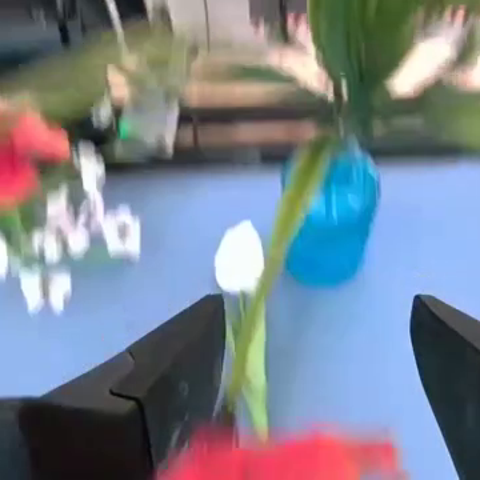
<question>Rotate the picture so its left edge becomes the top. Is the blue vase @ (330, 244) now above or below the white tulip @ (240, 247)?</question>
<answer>below</answer>
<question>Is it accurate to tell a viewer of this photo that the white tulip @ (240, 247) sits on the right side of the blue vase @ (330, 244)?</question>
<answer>no</answer>
